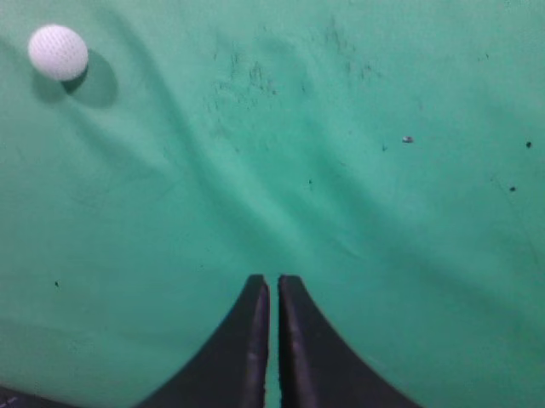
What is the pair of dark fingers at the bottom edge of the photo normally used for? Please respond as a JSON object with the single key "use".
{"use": "grasping and holding objects"}
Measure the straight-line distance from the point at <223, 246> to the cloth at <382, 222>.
about 4.7 inches
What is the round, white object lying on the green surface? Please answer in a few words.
A small ball
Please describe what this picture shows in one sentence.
The picture shows a small white ball resting on a wrinkled green surface scattered with dark specks, with two dark gripper fingers extending into view from the bottom edge.
